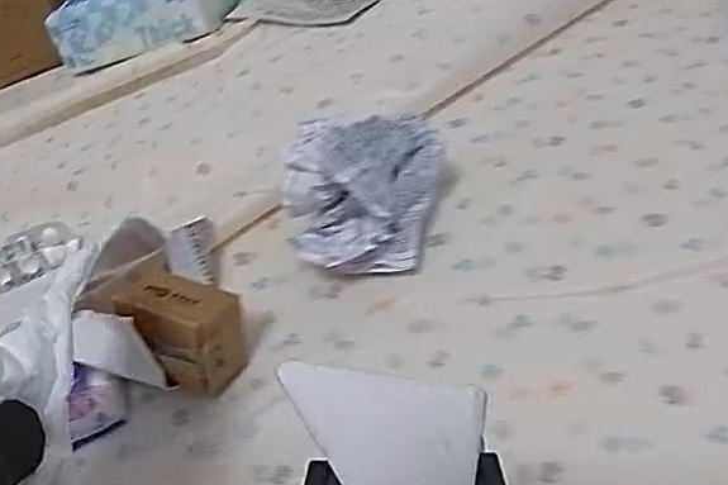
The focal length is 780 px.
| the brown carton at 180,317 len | 5.2 cm. |
